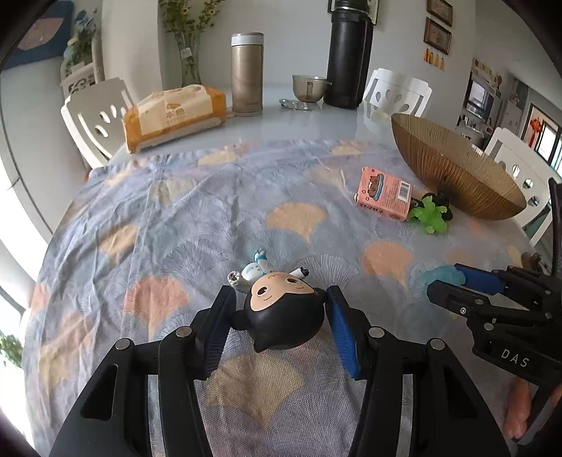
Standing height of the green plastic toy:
1.2 in
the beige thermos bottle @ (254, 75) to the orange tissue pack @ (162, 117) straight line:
8.4 in
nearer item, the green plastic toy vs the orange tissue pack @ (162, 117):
the green plastic toy
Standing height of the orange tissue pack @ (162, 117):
3.0 in
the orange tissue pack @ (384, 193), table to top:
1.3 in
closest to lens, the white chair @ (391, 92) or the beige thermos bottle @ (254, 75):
the beige thermos bottle
